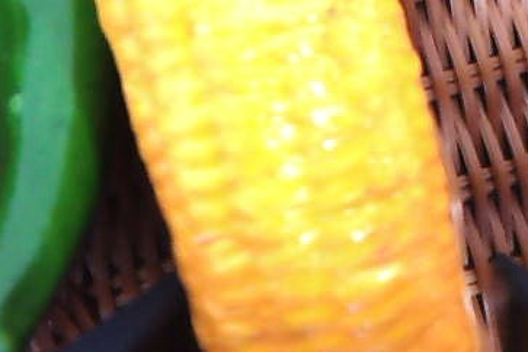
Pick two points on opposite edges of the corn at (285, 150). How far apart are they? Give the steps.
Physical size: about 4.5 cm
Endpoints: (154, 189), (429, 108)
Size in pixels = sqrt((429 - 154)^2 + (189 - 108)^2) = 287 px
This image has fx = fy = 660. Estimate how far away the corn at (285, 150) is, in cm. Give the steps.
Depth = focal length * physical size / size in pixels = 660 * 4.5 / 287 = 10.3 cm
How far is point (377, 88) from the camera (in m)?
0.10
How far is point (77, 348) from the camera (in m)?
0.09
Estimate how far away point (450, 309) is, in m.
0.10
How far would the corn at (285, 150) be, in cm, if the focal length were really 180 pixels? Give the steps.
Depth = focal length * physical size / size in pixels = 180 * 4.5 / 287 = 2.8 cm
